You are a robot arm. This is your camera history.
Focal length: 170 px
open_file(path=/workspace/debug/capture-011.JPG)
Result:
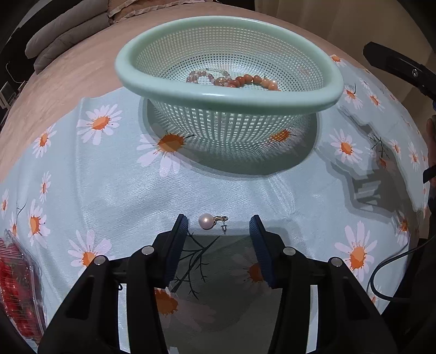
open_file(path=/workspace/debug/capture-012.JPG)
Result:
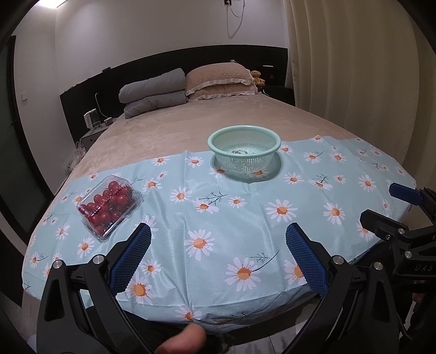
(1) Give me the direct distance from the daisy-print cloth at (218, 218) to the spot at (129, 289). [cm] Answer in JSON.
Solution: {"answer_cm": 23.3}
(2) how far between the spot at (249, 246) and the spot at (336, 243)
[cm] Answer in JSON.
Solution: {"answer_cm": 18.4}
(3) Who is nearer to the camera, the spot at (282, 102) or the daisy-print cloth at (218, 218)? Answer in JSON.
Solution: {"answer": "daisy-print cloth at (218, 218)"}
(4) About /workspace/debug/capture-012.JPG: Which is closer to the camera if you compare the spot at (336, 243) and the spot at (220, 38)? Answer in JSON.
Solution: {"answer": "spot at (336, 243)"}
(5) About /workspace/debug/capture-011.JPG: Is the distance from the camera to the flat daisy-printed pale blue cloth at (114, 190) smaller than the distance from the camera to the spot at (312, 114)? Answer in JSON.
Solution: {"answer": true}
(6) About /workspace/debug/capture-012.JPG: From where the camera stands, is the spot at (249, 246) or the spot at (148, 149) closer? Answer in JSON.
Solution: {"answer": "spot at (249, 246)"}
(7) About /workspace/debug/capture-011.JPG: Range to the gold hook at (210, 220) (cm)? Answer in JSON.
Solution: {"answer_cm": 12.1}
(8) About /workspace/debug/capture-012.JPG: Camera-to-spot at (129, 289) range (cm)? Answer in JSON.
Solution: {"answer_cm": 22.6}
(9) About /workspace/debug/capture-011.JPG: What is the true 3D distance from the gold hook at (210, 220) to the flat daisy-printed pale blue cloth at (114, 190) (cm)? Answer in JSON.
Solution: {"answer_cm": 8.4}
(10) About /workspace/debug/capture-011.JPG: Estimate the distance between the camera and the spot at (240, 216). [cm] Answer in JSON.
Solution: {"answer_cm": 12.3}
